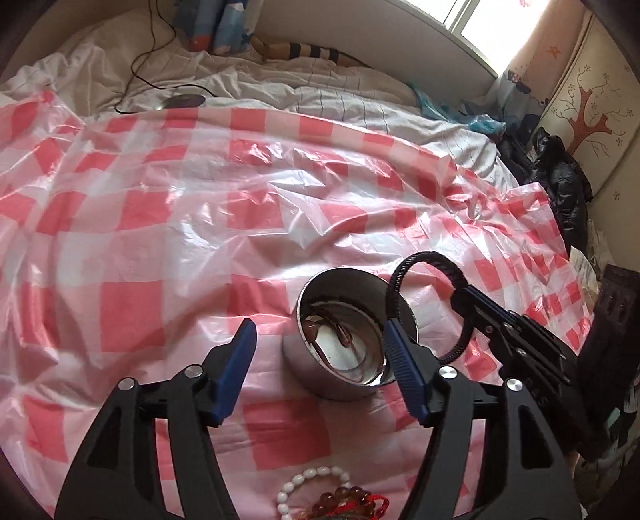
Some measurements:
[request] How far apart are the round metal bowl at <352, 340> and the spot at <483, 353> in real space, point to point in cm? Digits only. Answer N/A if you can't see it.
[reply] 17.3
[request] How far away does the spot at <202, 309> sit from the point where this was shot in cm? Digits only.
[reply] 16.9
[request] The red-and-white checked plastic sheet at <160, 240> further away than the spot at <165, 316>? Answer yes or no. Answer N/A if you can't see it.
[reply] yes
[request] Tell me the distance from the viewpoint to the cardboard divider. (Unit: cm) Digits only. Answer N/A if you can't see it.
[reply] N/A
